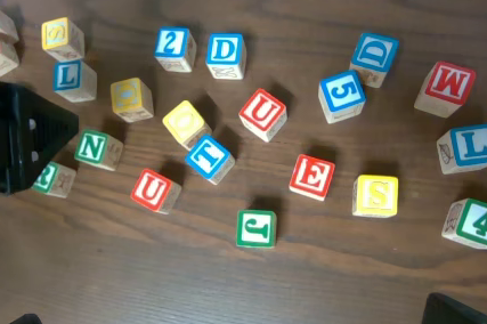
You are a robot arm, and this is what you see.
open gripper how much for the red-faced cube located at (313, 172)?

~31 millimetres

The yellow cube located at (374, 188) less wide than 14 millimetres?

no

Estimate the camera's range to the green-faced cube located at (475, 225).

~271 millimetres

